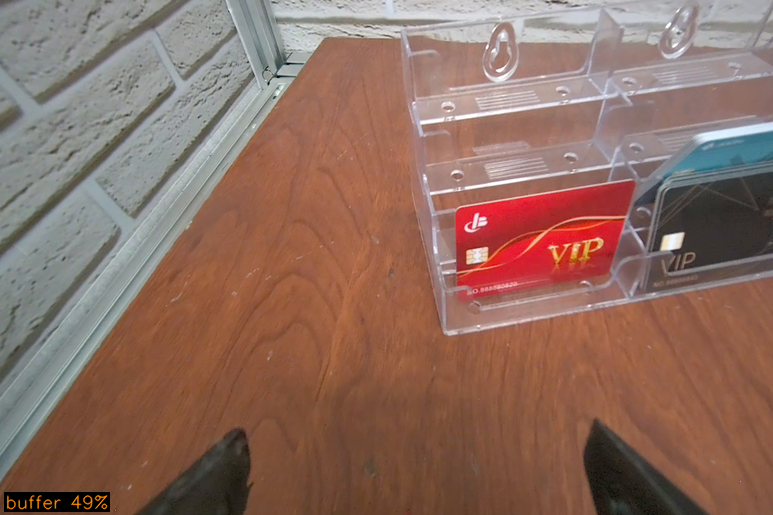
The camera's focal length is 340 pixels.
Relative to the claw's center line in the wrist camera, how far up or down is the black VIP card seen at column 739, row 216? Up: 0.028 m
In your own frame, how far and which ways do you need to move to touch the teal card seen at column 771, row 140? Right: 0.150 m; up: 0.062 m; forward: 0.082 m
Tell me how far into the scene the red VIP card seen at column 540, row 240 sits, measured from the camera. 0.163 m
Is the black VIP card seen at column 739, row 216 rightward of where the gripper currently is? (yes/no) Yes
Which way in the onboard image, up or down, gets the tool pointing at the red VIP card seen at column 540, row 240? Up
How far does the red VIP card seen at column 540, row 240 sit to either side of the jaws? Right: 0.061 m
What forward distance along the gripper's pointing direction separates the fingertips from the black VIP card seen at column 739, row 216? 0.087 m
